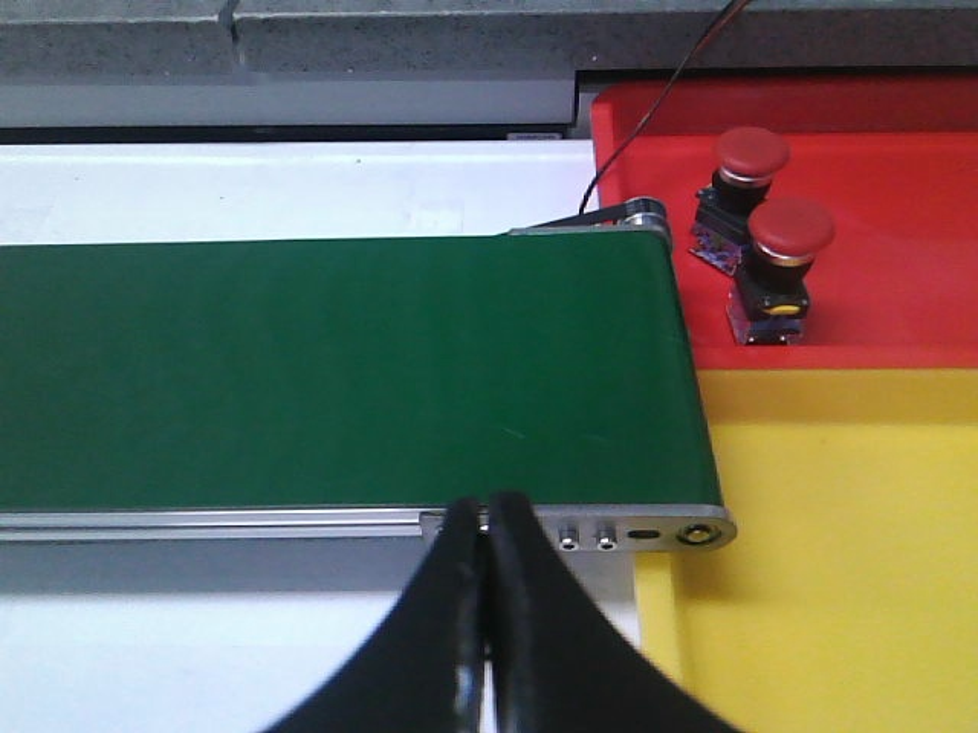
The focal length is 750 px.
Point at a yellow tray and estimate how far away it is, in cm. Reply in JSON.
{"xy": [833, 619], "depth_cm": 30.8}
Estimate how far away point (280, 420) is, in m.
0.304
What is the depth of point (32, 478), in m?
0.291
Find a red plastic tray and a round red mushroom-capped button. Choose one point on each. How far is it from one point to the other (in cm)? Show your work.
Red plastic tray: pixel (884, 145), depth ≈ 51.4 cm
Round red mushroom-capped button: pixel (749, 151), depth ≈ 39.3 cm
Offset across the image ≈ 13.8 cm
Depth offset = 51.4 - 39.3 = 12.1 cm
Straight-line distance = √(offset across the image² + depth offset²) = √(13.8² + 12.1²) = 18.4 cm
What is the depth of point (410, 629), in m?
0.076
